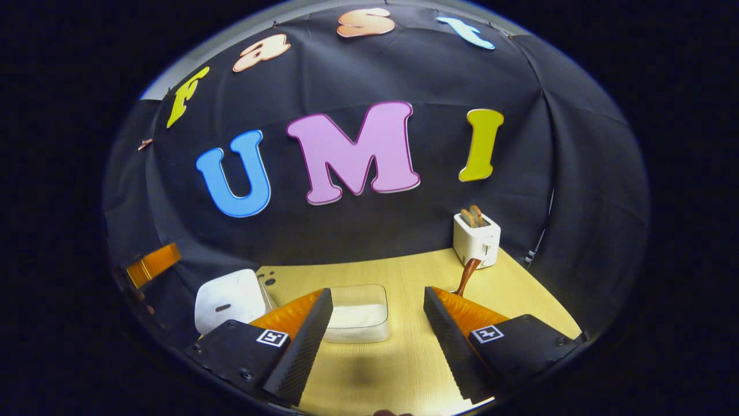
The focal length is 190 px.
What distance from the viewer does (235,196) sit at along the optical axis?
0.510 metres

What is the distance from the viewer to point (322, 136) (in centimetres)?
45.6

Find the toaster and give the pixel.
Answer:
(476, 236)

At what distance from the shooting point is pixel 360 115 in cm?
44.2

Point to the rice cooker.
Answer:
(227,301)

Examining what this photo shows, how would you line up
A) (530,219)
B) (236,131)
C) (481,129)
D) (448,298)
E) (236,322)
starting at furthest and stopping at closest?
(530,219)
(481,129)
(236,131)
(448,298)
(236,322)

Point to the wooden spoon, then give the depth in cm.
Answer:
[466, 274], 35.4 cm

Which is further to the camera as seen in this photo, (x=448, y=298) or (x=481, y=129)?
(x=481, y=129)

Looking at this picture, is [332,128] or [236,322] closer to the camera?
[236,322]

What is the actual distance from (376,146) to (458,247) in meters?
0.509

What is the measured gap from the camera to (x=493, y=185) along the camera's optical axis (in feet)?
1.995

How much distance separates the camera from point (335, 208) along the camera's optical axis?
0.587 meters

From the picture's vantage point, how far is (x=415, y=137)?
1.609ft

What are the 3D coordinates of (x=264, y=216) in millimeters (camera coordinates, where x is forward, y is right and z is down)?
(579, -373, 9)

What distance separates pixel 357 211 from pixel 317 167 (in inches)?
8.10

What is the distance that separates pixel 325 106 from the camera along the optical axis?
418 millimetres

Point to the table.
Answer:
(404, 271)

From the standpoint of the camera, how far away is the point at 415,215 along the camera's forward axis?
64.0cm

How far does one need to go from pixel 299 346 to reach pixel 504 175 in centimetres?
79.5

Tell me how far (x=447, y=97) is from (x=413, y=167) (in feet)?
0.938

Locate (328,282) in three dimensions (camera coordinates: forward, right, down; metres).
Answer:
(0.644, -0.159, 0.287)
